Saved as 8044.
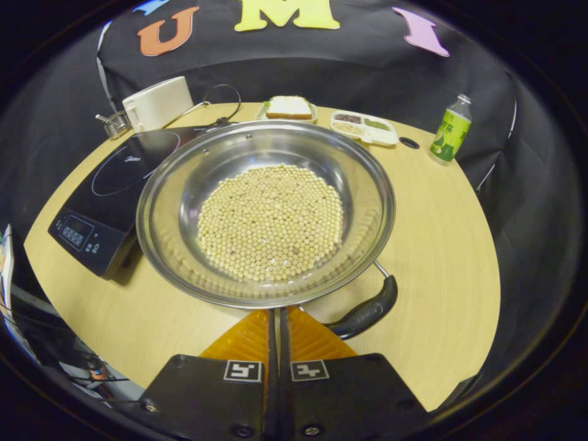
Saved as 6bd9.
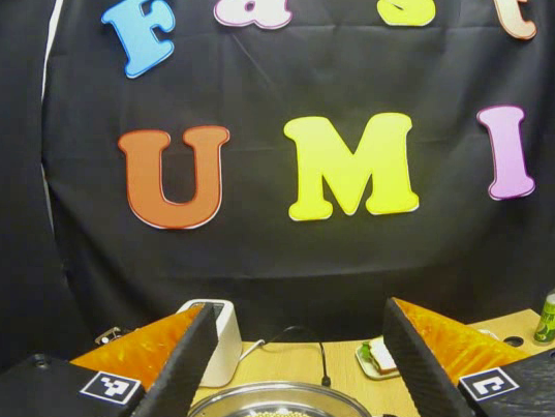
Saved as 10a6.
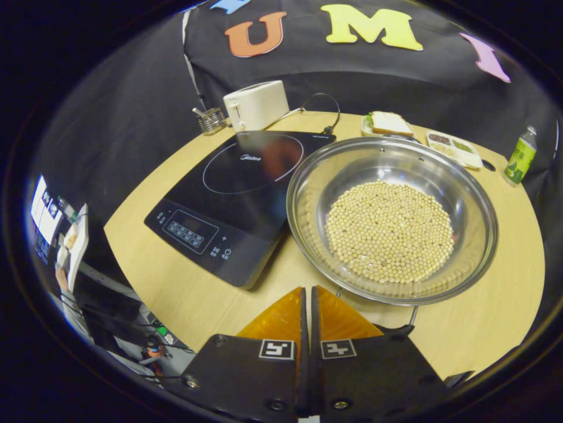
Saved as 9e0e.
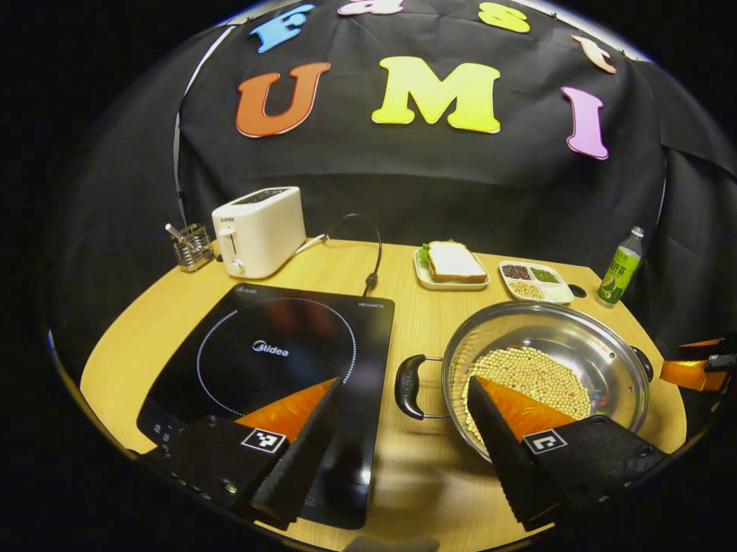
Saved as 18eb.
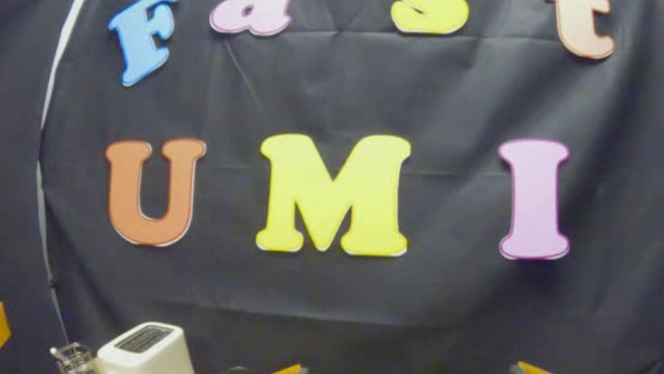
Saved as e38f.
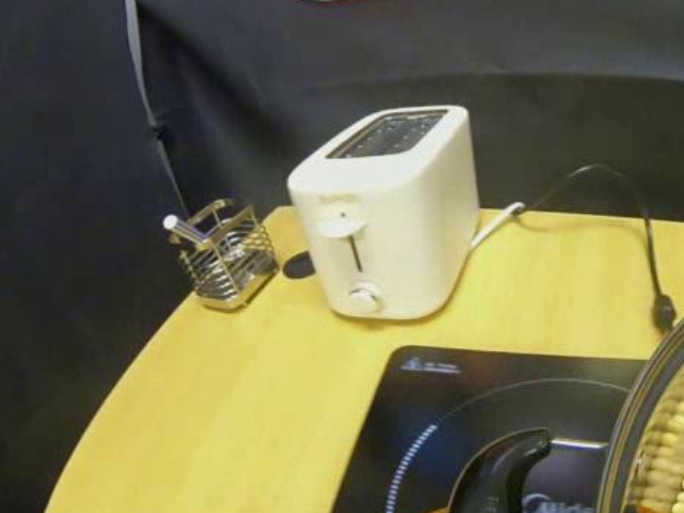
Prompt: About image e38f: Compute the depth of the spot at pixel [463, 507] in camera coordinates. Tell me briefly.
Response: Estimated at 0.108 meters.

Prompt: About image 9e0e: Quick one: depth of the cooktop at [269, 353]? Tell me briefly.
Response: 0.248 meters from the camera.

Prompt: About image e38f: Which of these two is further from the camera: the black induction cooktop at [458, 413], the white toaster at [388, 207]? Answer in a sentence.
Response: The more distant is the white toaster.

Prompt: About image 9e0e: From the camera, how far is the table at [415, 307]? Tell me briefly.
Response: Approximately 0.393 meters.

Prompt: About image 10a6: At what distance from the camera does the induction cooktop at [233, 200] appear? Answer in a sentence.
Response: It's 0.264 meters away.

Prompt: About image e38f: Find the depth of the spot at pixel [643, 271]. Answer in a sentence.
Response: It's roughly 0.393 meters from the lens.

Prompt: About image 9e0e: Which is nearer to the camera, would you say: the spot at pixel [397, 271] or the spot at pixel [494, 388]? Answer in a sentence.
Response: I'd say the spot at pixel [494, 388].

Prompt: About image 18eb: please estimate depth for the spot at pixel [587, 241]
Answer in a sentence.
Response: The camera is 0.756 meters from the spot at pixel [587, 241].

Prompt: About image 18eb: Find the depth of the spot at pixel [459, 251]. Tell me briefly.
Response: Roughly 0.828 meters.

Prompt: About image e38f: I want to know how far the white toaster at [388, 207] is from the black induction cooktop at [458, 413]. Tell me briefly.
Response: Close to 0.179 meters.

